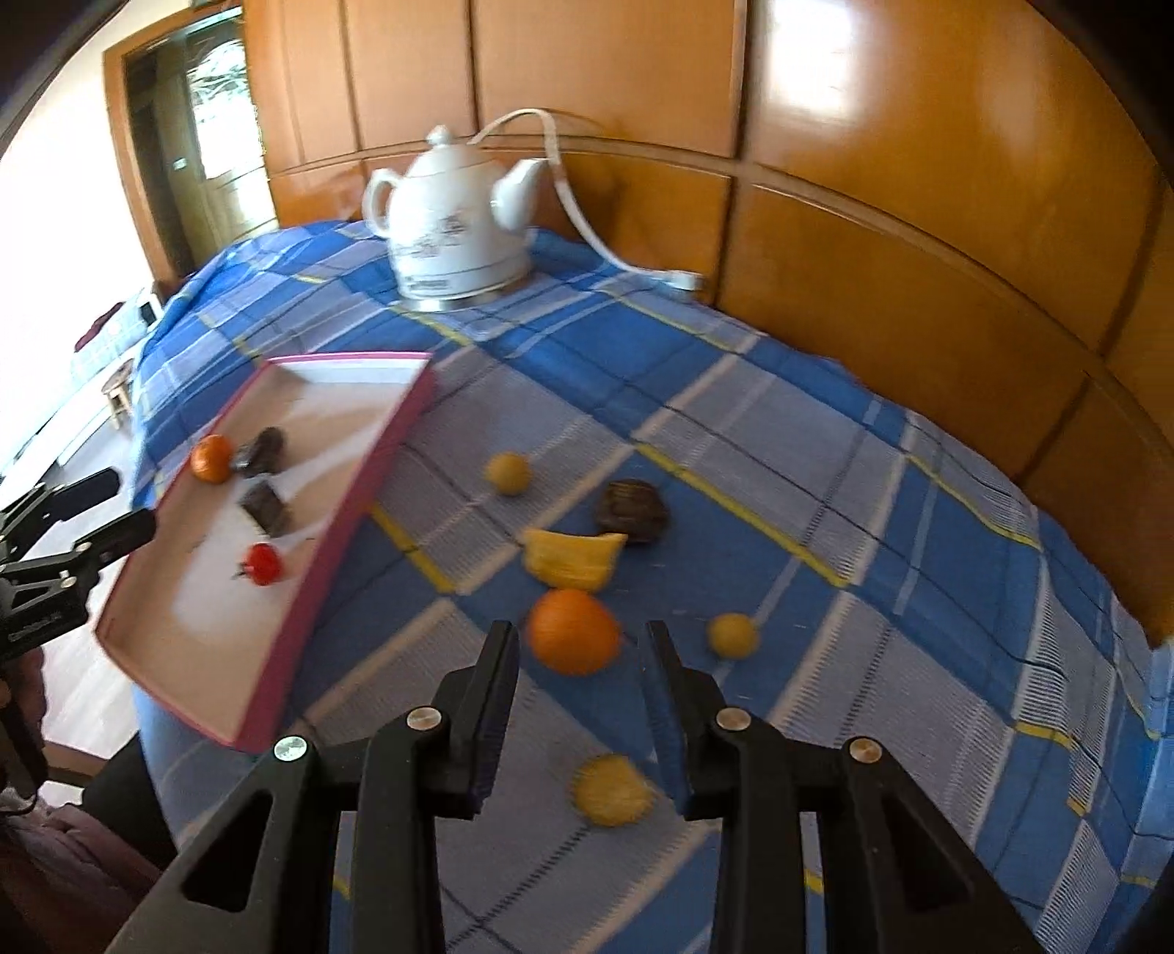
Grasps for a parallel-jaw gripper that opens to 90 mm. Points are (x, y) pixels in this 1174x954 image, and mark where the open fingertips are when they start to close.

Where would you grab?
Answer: [[479, 478], [539, 476]]

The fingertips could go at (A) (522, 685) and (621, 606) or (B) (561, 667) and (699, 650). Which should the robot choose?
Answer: A

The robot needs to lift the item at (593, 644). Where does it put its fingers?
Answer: [[510, 643], [638, 643]]

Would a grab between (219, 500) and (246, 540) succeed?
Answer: No

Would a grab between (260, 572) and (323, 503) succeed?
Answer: No

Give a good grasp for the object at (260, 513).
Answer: [[242, 550], [304, 487]]

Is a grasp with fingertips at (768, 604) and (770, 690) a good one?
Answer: No

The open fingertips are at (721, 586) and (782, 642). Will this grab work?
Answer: No

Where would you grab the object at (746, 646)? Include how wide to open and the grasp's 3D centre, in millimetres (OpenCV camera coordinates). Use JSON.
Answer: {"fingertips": [[698, 611], [762, 669]], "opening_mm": 47, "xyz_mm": [79, 66, 218]}

